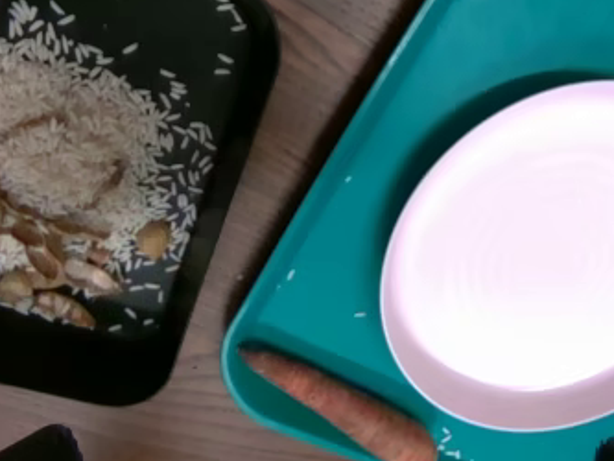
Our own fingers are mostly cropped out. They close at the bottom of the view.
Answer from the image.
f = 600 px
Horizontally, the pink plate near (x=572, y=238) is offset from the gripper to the right.
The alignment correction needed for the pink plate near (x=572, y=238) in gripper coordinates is 116 mm right and 55 mm down.
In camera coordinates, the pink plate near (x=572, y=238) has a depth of 297 mm.
